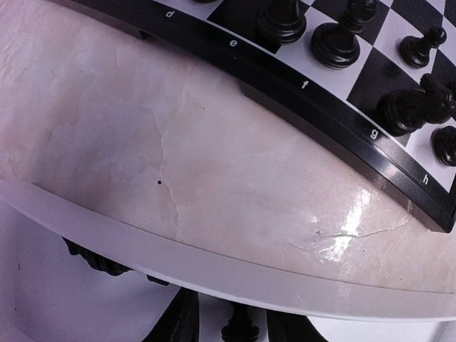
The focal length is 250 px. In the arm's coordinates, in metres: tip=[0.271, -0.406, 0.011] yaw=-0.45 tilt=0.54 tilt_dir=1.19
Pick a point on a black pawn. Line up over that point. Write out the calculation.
Black pawn: pixel (414, 49)
Going straight down, the gripper lands at: (232, 293)
Gap right in the picture ≈ 0.082 m
Gap up in the picture ≈ 0.100 m
Picture right, in the arm's axes = (cos(yaw), sin(yaw)) = (cos(-0.45), sin(-0.45)) = (0.900, -0.435)
Picture up, in the arm's axes = (-sin(yaw), cos(yaw)) = (0.435, 0.900)
Move = gap right * picture right + gap up * picture up = 0.082 * (0.900, -0.435) + 0.100 * (0.435, 0.900) = (0.117, 0.054) m
New position = tip + move = (0.271, -0.406) + (0.117, 0.054) = (0.388, -0.352) m
Length of the move = sqrt(0.117^2 + 0.054^2) = 0.129 m
Already lined up (within 0.02 m)? 0.129 >= 0.02, so no
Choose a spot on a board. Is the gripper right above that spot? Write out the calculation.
Board: pixel (330, 103)
Going straight down, the gripper lands at: (232, 293)
Gap right in the picture ≈ 0.039 m
Gap up in the picture ≈ 0.073 m
Picture right, in the arm's axes = (cos(yaw), sin(yaw)) = (cos(-0.45), sin(-0.45)) = (0.900, -0.435)
Picture up, in the arm's axes = (-sin(yaw), cos(yaw)) = (0.435, 0.900)
Move = gap right * picture right + gap up * picture up = 0.039 * (0.900, -0.435) + 0.073 * (0.435, 0.900) = (0.067, 0.049) m
New position = tip + move = (0.271, -0.406) + (0.067, 0.049) = (0.338, -0.357) m
Length of the move = sqrt(0.067^2 + 0.049^2) = 0.083 m
Lined up (within 0.02 m)? 0.083 >= 0.02, so no
